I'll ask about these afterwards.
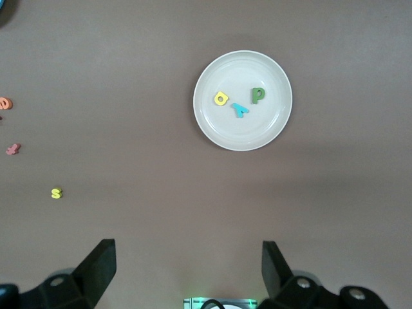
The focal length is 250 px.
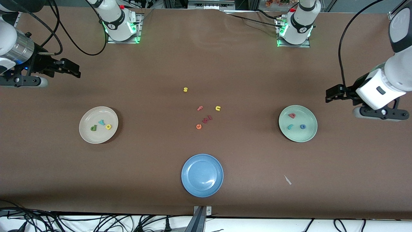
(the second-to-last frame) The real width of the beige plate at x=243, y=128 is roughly 0.199 metres.
